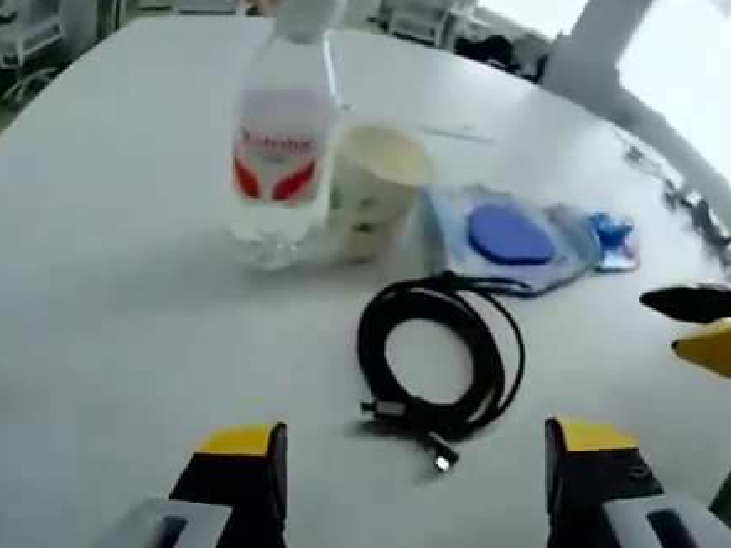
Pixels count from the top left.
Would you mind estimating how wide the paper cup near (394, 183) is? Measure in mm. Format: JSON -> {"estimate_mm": 55}
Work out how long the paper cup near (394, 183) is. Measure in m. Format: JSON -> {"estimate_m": 0.096}
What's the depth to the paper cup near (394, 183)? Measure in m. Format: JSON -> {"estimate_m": 0.207}
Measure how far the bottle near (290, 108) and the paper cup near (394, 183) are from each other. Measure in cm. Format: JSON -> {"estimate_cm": 7.8}
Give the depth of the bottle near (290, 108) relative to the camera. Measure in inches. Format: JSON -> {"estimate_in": 6.0}
